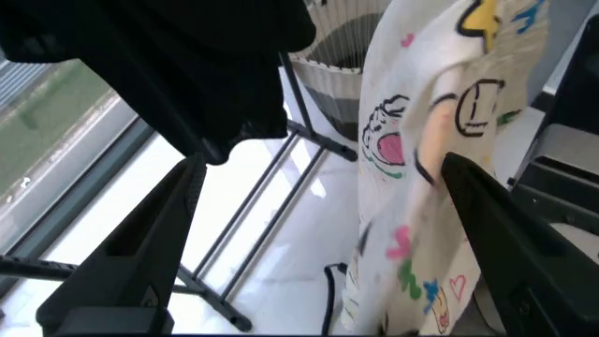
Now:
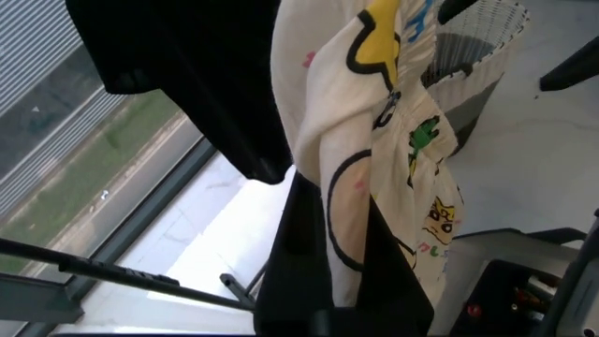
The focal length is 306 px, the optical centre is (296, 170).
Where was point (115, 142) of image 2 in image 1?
[33, 123]
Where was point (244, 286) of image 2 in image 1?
[191, 270]
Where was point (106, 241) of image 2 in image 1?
[29, 234]
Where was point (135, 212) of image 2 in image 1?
[64, 200]
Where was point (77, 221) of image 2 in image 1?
out of view
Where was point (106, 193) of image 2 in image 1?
[27, 180]
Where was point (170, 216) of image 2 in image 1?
[107, 203]
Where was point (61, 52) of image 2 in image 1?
out of view
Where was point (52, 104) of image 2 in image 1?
out of view
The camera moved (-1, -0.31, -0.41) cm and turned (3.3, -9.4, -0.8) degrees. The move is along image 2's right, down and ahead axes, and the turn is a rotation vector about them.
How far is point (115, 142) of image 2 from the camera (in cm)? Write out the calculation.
Same point in image 1: (33, 123)
Lens distortion: small
With the camera's turn undone = (33, 123) rotated by (-3.3, 9.4, 0.8) degrees = (112, 142)
Shift in x = 112 - 115 = -3 px, too small to triangulate
Estimated depth ≈ 137.2 cm
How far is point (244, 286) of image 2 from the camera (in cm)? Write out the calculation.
Same point in image 1: (191, 270)
Lens distortion: small
With the camera's turn undone = (191, 270) rotated by (-3.3, 9.4, 0.8) degrees = (242, 284)
Shift in x = 242 - 244 = -2 px, too small to triangulate
Estimated depth ≈ 133.3 cm
